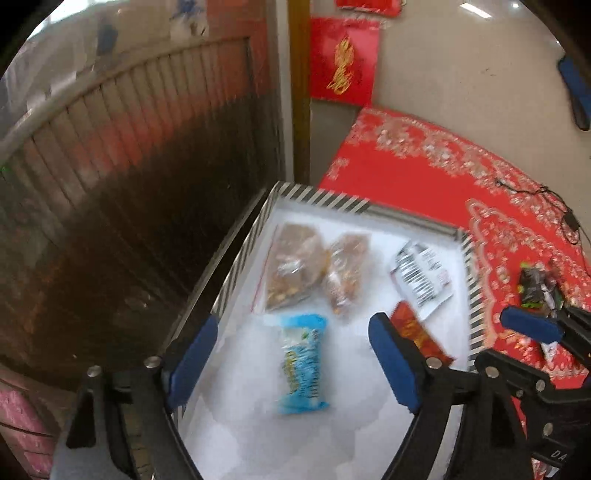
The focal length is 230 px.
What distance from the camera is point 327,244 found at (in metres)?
0.226

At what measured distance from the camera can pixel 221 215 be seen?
44.2cm

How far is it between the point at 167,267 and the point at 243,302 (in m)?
0.207

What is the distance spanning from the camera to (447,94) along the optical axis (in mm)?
369

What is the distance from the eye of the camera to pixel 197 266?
406mm

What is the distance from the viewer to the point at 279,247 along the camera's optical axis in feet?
0.608

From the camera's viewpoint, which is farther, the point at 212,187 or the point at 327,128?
the point at 327,128

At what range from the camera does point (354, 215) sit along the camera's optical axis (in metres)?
0.227

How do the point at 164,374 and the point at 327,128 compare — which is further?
the point at 327,128

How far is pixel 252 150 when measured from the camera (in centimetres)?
47.8

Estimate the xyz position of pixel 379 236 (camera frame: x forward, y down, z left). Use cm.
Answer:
(22.7, -1.8, -9.3)

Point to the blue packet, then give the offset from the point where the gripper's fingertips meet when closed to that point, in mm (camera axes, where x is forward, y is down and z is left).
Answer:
(301,364), offset (10, 40, -7)

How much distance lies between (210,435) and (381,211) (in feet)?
0.847

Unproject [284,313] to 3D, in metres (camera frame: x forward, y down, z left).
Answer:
(0.185, 0.050, 0.006)

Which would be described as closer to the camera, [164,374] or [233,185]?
[164,374]

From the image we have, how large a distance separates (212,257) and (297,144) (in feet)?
1.346

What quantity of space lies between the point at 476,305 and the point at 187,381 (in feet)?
0.742

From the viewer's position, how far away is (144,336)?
292 mm

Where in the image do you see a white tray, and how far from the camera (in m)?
(314,196), 0.227 m
